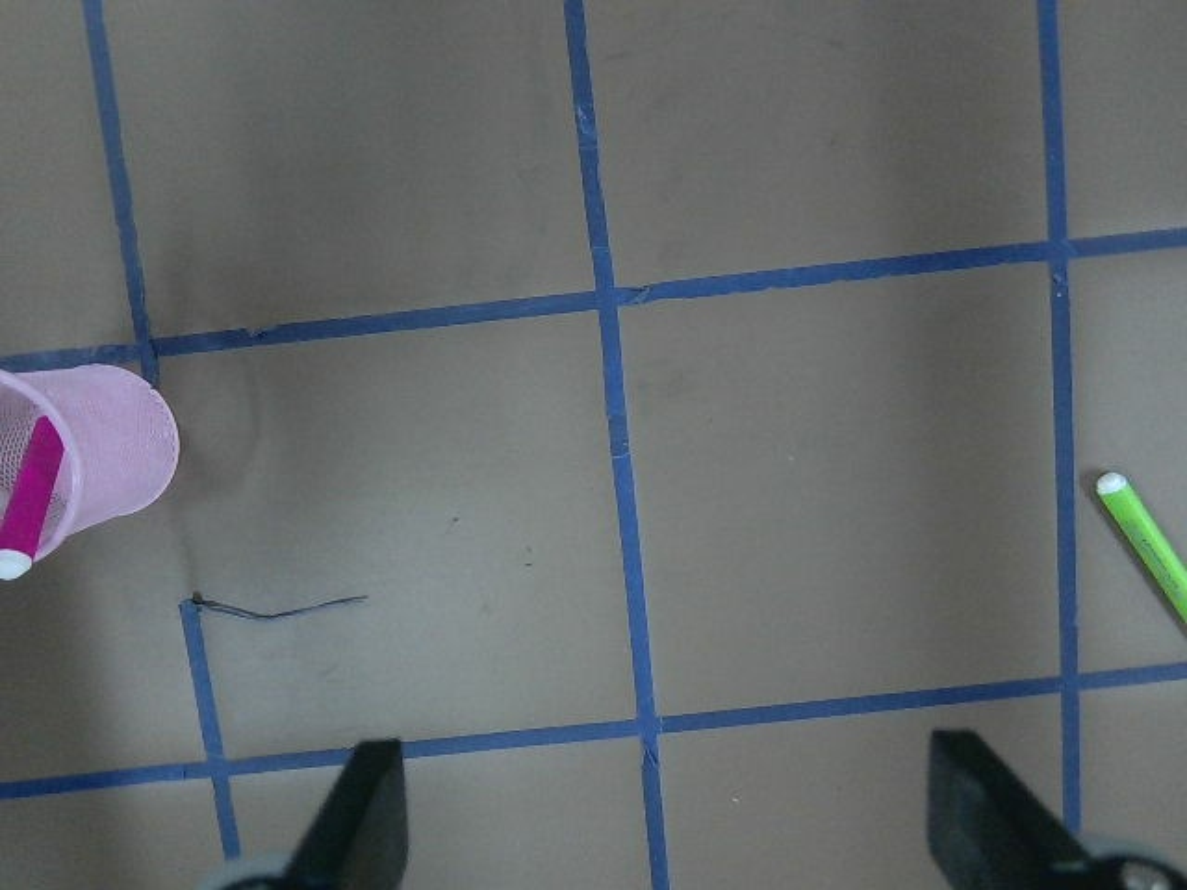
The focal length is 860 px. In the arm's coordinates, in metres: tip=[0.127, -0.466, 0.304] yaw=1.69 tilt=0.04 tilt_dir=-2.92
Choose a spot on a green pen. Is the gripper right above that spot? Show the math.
Green pen: at (1115, 490)
Where the gripper would land: (623, 510)
Error right in the picture ≈ 0.260 m
Error up in the picture ≈ 0.007 m
Picture right, in the arm's axes = (cos(yaw), sin(yaw)) = (cos(1.69), sin(1.69)) = (-0.119, 0.993)
Picture up, in the arm's axes = (-sin(yaw), cos(yaw)) = (-0.993, -0.119)
Move = error right × picture right + error up × picture up = 0.260 × (-0.119, 0.993) + 0.007 × (-0.993, -0.119) = (-0.038, 0.257) m
Target = tip + move = (0.127, -0.466) + (-0.038, 0.257) = (0.089, -0.209) m
Length of the move = √((-0.038)² + 0.257²) = 0.260 m
Lined up (within 0.02 m)? 0.260 ≥ 0.02, so no
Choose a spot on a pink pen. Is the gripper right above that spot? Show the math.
Pink pen: at (26, 508)
Where the gripper would land: (623, 510)
Error right in the picture ≈ -0.253 m
Error up in the picture ≈ 0.022 m
Picture right, in the arm's axes = (cos(yaw), sin(yaw)) = (cos(1.69), sin(1.69)) = (-0.119, 0.993)
Picture up, in the arm's axes = (-sin(yaw), cos(yaw)) = (-0.993, -0.119)
Move = error right × picture right + error up × picture up = -0.253 × (-0.119, 0.993) + 0.022 × (-0.993, -0.119) = (0.008, -0.254) m
Target = tip + move = (0.127, -0.466) + (0.008, -0.254) = (0.135, -0.720) m
Length of the move = √(0.008² + (-0.254)²) = 0.254 m
Lined up (within 0.02 m)? 0.254 ≥ 0.02, so no
